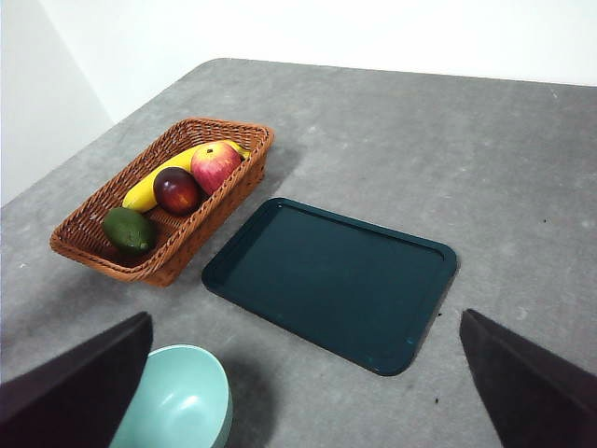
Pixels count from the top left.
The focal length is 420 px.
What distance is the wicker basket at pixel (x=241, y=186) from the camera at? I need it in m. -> Its depth is about 0.586 meters.
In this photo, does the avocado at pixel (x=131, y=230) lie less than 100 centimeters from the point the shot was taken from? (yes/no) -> Yes.
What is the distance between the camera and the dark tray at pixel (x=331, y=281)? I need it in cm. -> Estimated at 47.2 centimeters.
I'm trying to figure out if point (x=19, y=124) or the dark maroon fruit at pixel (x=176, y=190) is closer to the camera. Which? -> The dark maroon fruit at pixel (x=176, y=190) is closer to the camera.
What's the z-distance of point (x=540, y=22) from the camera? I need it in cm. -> That's 61.9 centimeters.
